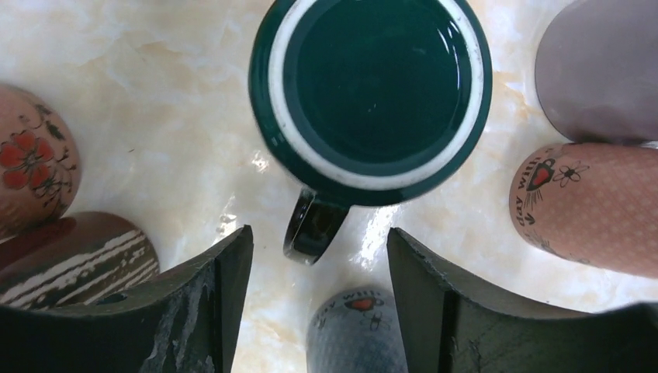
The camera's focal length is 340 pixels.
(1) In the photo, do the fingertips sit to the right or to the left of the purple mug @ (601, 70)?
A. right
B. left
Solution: B
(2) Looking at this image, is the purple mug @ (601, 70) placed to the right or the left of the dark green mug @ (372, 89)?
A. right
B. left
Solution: A
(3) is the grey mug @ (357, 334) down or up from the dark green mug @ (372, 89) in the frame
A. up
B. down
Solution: B
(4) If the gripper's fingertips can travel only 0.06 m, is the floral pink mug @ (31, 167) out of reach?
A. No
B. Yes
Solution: B
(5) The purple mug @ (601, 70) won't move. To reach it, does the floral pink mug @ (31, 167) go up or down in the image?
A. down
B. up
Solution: B
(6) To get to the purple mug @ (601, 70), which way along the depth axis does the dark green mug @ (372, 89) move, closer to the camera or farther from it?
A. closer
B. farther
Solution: B
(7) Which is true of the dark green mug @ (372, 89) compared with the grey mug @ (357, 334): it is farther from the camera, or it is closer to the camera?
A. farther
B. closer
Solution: B
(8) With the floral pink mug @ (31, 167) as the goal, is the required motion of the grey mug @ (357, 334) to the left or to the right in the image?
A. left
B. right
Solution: A
